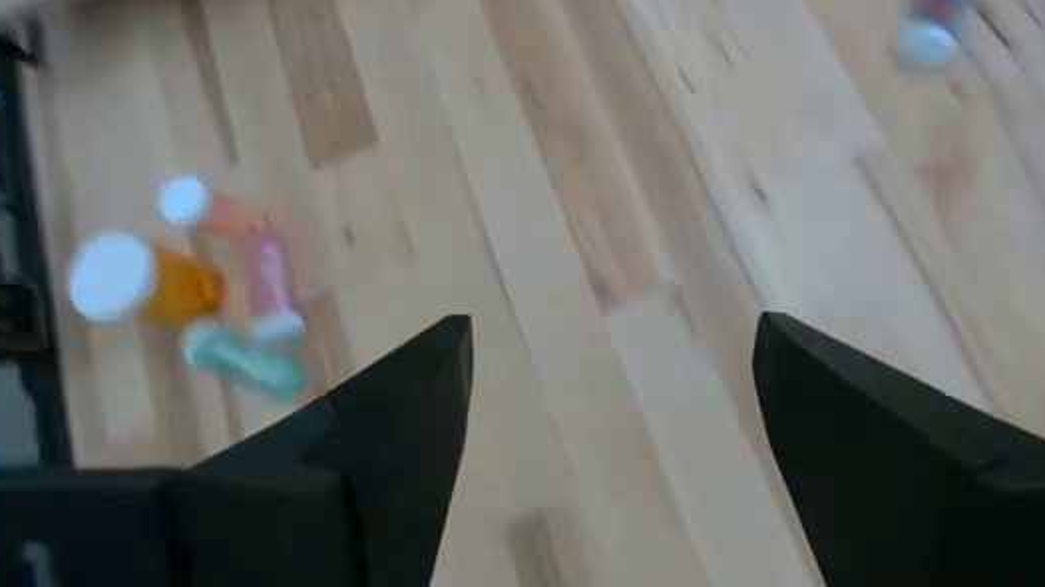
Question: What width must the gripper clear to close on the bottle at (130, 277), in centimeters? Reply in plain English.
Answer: For the bottle at (130, 277), the width is 4.0 centimeters.

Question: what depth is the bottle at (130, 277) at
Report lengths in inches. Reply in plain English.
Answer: Seen from the camera, the bottle at (130, 277) lies at a depth of 12.5 inches.

